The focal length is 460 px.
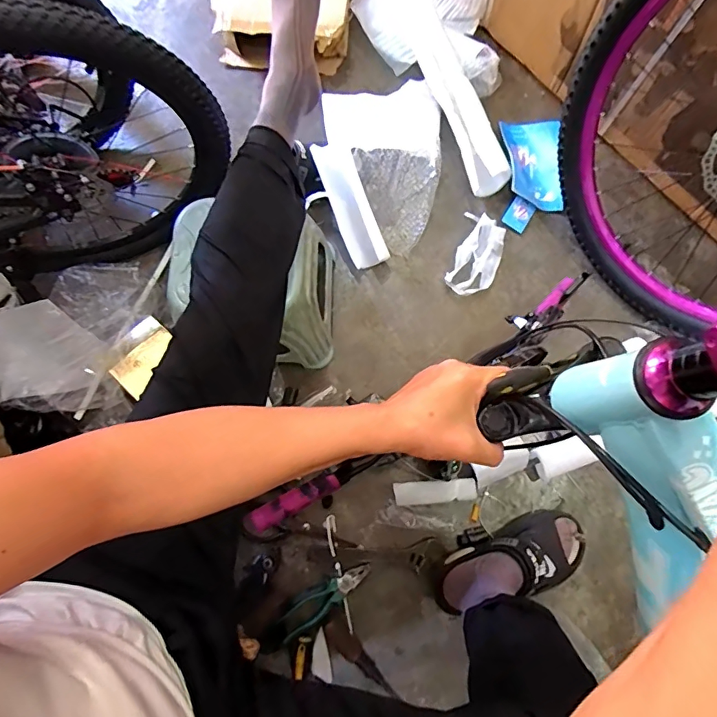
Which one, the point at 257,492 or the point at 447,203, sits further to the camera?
the point at 447,203

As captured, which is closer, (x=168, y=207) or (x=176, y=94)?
(x=176, y=94)

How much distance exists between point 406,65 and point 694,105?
584 millimetres

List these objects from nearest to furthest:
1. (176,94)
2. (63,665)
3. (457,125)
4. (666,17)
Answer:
1. (63,665)
2. (176,94)
3. (666,17)
4. (457,125)

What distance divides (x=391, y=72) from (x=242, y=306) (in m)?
0.768

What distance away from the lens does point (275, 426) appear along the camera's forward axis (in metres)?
0.385

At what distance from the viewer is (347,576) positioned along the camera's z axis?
81.8cm

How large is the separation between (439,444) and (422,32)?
1018 mm

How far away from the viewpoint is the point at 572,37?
0.920m

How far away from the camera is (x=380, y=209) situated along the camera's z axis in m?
0.960

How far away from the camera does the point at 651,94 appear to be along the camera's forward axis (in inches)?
33.85

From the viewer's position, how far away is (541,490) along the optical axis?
2.840 ft

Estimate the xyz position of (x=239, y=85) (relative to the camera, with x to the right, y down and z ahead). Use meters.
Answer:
(-0.276, -0.635, 1.076)

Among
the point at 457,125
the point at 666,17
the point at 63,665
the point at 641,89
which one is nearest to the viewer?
the point at 63,665

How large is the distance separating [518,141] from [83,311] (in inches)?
37.85

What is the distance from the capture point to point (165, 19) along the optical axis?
1186 mm

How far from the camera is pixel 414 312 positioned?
3.123ft

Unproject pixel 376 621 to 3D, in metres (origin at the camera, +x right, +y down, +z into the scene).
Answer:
(0.033, 0.464, 0.815)

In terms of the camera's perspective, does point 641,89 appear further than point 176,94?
Yes

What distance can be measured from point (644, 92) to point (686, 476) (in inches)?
34.47

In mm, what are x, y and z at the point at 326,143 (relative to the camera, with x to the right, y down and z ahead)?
(-65, -438, 944)

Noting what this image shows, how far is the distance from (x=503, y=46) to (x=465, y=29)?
10.2 cm

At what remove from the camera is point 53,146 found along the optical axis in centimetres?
69.8
